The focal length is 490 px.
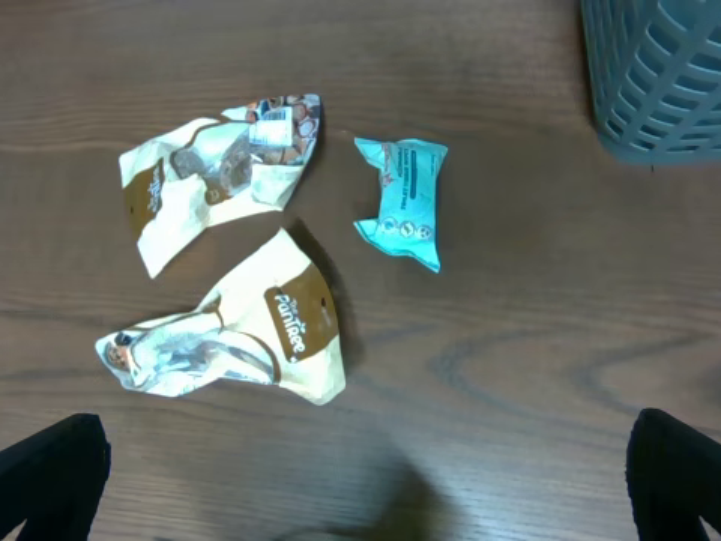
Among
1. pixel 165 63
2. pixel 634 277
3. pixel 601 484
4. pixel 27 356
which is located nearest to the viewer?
pixel 601 484

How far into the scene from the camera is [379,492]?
1.316 ft

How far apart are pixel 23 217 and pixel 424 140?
0.441 meters

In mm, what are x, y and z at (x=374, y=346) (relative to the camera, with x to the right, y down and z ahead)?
(12, 66, 430)

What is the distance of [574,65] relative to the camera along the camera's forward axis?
0.468 meters

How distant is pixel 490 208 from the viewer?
0.446m

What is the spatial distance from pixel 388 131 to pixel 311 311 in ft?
0.640

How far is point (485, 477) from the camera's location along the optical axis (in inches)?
15.48

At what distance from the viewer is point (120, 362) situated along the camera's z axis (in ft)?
1.405

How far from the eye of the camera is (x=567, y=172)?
444 mm

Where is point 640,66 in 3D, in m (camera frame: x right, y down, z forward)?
(0.174, -0.127, 0.309)

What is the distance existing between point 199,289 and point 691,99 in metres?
0.415

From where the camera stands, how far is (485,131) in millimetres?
465

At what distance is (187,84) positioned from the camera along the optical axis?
53.0cm

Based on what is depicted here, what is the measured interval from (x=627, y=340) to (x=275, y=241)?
0.995 ft

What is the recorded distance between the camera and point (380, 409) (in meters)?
0.417

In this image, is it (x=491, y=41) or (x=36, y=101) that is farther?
(x=36, y=101)

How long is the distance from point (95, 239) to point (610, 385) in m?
0.504

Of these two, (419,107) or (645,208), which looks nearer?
(645,208)

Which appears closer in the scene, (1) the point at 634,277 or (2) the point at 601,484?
(2) the point at 601,484

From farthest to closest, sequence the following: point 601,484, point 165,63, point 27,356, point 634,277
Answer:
point 165,63, point 27,356, point 634,277, point 601,484

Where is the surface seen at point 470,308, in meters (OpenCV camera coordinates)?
(0.095, 0.033, 0.427)

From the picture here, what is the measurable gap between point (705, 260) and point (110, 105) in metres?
0.608
